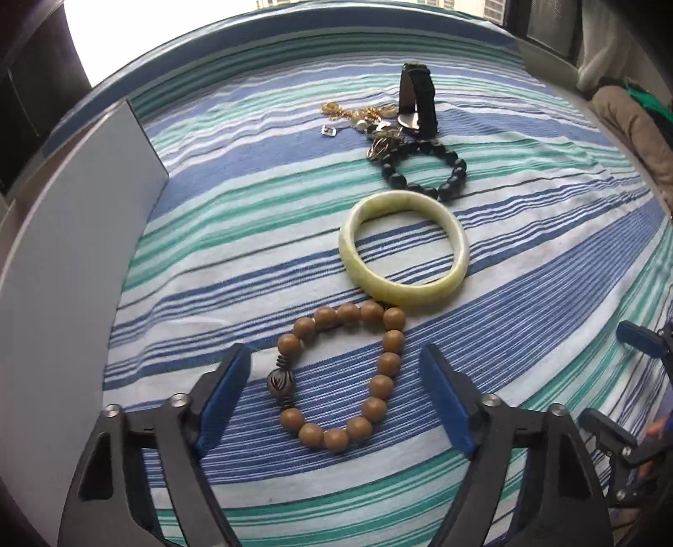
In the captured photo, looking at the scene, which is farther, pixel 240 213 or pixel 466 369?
pixel 240 213

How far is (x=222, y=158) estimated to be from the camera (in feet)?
0.69

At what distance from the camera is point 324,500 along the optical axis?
90mm

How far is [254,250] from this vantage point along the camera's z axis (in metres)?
0.16

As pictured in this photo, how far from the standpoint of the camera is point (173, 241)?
6.57 inches

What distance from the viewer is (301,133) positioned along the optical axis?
8.62 inches

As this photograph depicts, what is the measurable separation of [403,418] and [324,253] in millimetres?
101

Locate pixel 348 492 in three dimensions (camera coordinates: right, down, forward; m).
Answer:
(0.006, 0.102, 0.092)

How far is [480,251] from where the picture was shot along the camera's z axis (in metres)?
0.15

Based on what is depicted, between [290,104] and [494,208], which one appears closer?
[494,208]

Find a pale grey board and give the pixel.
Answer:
(80, 235)

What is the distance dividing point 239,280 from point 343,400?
3.53 inches

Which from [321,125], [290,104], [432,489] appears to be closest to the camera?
[432,489]

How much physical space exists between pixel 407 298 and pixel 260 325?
0.08 metres

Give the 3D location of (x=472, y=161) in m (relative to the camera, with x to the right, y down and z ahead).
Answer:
(0.123, -0.104, 0.191)

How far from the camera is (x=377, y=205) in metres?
0.16

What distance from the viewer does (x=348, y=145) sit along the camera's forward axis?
8.03 inches

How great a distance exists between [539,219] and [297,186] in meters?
0.20
